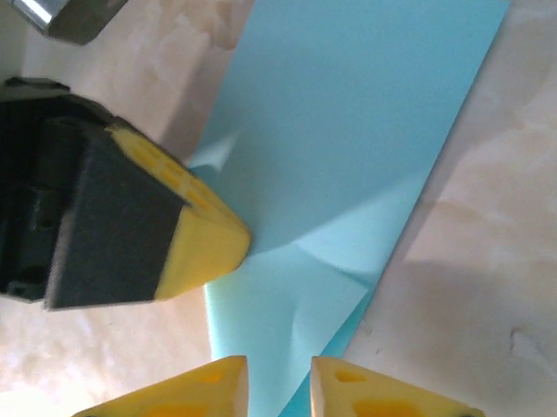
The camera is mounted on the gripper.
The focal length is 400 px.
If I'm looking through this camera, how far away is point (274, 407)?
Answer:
14.9cm.
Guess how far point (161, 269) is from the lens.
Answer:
12.9cm.
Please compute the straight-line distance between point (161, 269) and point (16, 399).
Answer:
17.0cm.
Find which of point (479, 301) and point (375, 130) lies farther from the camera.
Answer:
Point (375, 130).
